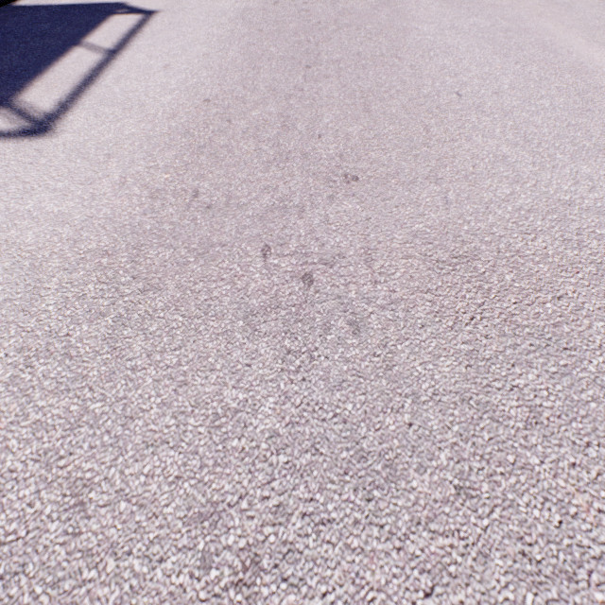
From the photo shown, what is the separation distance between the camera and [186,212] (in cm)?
117

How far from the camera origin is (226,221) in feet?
3.72

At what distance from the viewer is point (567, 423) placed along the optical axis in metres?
0.70

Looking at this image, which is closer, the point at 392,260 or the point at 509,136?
the point at 392,260

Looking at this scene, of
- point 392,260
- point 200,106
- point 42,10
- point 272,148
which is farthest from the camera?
point 42,10

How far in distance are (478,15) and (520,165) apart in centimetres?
239

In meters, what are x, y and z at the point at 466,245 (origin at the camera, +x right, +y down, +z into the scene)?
(0.56, -0.20, 1.04)

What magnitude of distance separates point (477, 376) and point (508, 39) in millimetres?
2832

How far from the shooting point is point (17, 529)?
1.99 ft

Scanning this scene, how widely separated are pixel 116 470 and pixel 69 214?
3.31 feet

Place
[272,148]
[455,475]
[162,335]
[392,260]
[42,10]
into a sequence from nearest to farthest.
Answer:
[455,475] → [162,335] → [392,260] → [272,148] → [42,10]

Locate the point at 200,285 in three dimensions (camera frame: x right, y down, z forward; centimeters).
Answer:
(-32, -5, 96)

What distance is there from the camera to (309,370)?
31.1 inches

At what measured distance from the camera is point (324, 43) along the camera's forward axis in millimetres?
2287

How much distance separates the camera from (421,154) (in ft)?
4.50

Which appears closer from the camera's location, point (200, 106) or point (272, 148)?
point (272, 148)

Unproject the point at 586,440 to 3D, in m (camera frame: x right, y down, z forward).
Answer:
(0.64, 0.31, 0.68)

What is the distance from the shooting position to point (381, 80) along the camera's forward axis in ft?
6.10

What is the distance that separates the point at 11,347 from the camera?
33.3 inches

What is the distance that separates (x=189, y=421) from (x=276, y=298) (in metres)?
0.41

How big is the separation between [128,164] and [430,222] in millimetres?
1328

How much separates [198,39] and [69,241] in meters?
2.28

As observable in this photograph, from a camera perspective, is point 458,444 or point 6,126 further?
point 6,126
